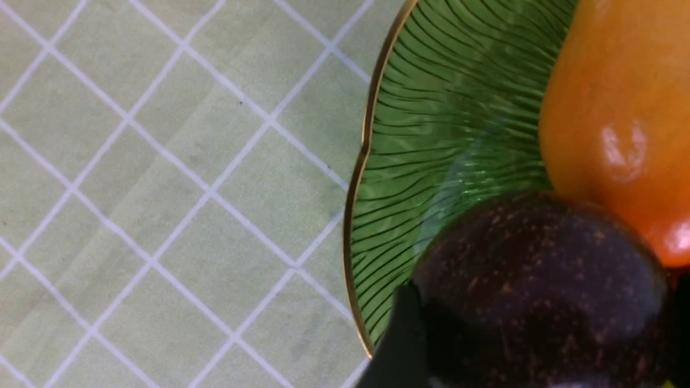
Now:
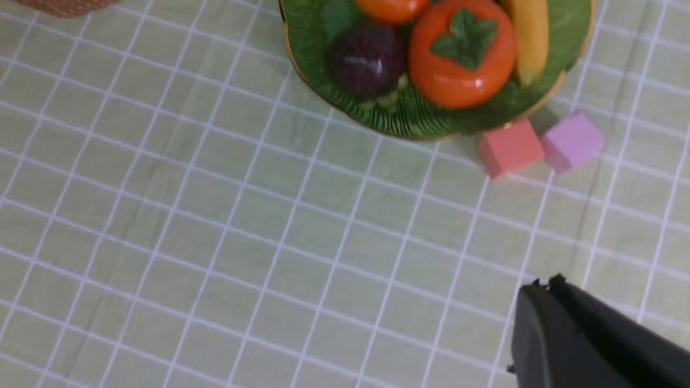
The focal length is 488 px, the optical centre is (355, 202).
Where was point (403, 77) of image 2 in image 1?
out of view
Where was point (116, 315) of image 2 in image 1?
out of view
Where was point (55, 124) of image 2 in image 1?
out of view
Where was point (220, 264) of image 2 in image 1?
out of view
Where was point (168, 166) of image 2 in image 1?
[58, 309]
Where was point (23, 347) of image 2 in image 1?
out of view
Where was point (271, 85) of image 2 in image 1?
[296, 229]
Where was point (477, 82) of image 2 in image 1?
out of view
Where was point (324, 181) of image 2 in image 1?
out of view
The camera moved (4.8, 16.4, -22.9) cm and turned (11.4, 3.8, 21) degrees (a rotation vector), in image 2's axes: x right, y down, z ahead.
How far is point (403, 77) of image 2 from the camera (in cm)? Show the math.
Same point in image 1: out of view, so can't triangulate
Depth by eye ≈ 38.9 cm
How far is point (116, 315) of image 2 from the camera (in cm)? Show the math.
Same point in image 1: out of view, so can't triangulate
Depth by eye ≈ 40.2 cm
